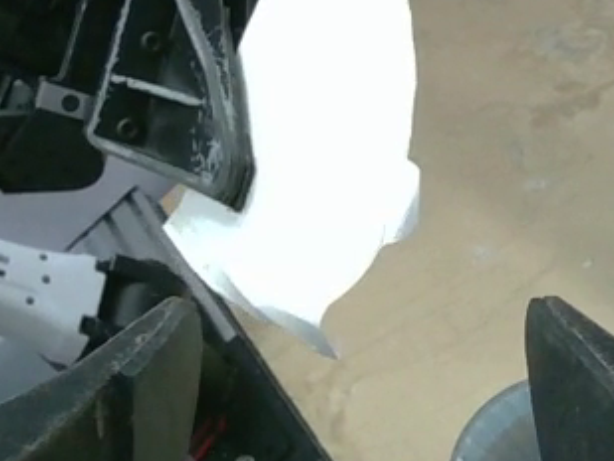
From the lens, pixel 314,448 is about 24.5 in away.
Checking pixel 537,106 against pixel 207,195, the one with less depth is pixel 207,195.
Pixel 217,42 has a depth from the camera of 10.2 in.
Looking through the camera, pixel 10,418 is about 3.7 in away.
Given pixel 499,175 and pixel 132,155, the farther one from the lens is pixel 499,175.
